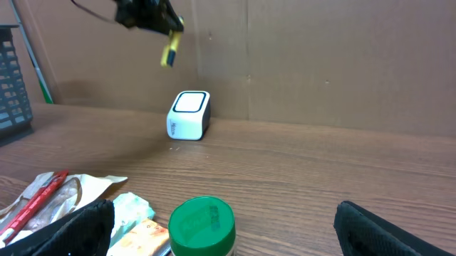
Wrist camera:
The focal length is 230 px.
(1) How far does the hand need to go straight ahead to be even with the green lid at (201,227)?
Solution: Approx. 3.5 in
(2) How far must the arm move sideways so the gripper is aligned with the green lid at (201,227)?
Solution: 0.9 in left
